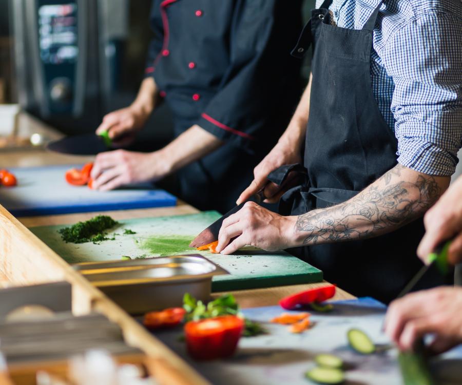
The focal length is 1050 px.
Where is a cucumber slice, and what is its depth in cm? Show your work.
Pixel: (360, 342)
Opposite edges: (348, 330), (372, 352)
Size in pixels = √((372 - 348)² + (352 - 330)²) = 33 px
Actual size ≈ 4.7 cm
Distance from the camera = focal length × actual size / size in pixels = 1050 × 4.7 / 33 = 149.5 cm
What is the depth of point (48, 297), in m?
1.529
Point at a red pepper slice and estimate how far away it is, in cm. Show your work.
Pixel: (213, 337)
Opposite edges: (186, 345), (243, 328)
Size in pixels = √((243 - 186)² + (345 - 328)²) = 59 px
Actual size ≈ 8.3 cm
Distance from the camera = focal length × actual size / size in pixels = 1050 × 8.3 / 59 = 147.7 cm
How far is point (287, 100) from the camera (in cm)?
258.5
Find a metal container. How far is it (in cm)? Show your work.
Pixel: (152, 280)
Opposite edges: (74, 268), (226, 272)
Size in pixels = √((226 - 74)² + (272 - 268)²) = 152 px
Actual size ≈ 23.7 cm
Distance from the camera = focal length × actual size / size in pixels = 1050 × 23.7 / 152 = 163.7 cm
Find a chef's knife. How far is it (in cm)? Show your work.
Pixel: (217, 224)
Opposite edges: (190, 247), (263, 190)
Size in pixels = √((263 - 190)² + (247 - 190)²) = 93 px
Actual size ≈ 17.2 cm
Distance from the camera = focal length × actual size / size in pixels = 1050 × 17.2 / 93 = 194.2 cm
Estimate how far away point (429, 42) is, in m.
1.773
